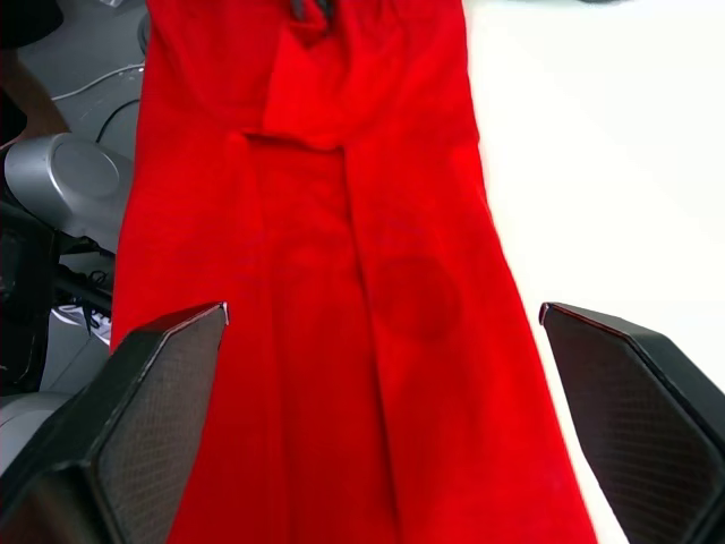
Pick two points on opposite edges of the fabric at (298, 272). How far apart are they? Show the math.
Actual span: about 16.8 cm
Edge pixels: (117, 272), (509, 272)
Span in pixels = 509 - 117 = 392 px
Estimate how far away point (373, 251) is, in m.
0.20
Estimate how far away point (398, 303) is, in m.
0.19
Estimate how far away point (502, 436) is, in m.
0.15
